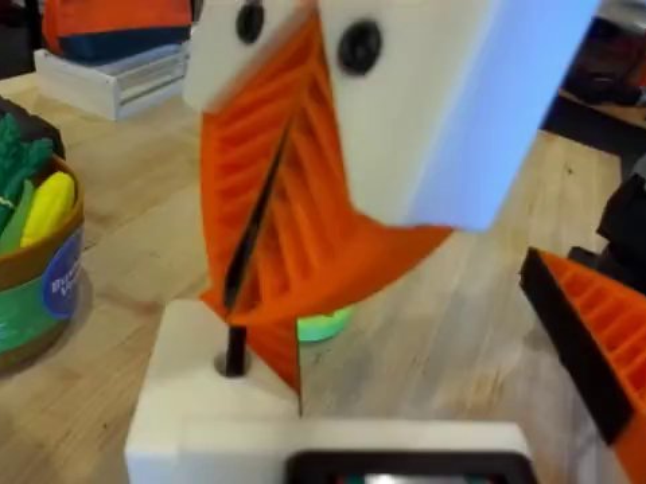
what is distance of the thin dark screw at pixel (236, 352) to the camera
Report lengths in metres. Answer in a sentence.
Seen from the camera, the thin dark screw at pixel (236, 352) lies at a depth of 0.131 m.
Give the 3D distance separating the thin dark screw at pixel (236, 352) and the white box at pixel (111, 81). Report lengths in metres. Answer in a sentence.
In the real scene, the thin dark screw at pixel (236, 352) and the white box at pixel (111, 81) are separated by 0.516 m, point to point.
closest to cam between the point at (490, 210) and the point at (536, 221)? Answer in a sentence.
Comparing the point at (490, 210) with the point at (536, 221), the nearer to the camera is the point at (490, 210).
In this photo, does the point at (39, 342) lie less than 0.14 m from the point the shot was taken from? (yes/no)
no
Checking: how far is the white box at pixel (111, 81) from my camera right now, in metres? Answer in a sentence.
Measured from the camera, the white box at pixel (111, 81) is 0.547 m away.
